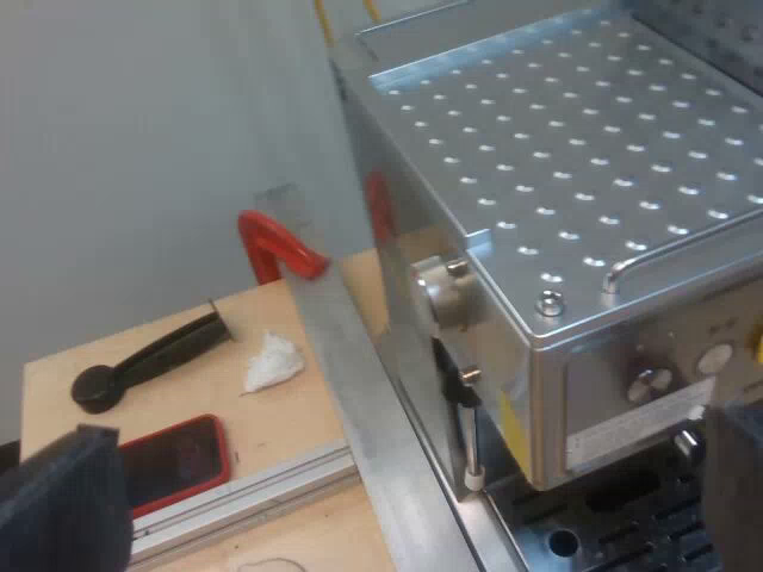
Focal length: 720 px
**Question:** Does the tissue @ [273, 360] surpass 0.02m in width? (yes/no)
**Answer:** Yes

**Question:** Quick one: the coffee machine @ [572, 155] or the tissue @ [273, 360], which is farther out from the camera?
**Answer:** tissue

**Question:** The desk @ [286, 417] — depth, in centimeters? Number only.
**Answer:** 64.7

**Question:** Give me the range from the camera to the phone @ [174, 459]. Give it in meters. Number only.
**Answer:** 0.612

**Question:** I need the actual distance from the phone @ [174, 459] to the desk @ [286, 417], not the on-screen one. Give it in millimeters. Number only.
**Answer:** 100

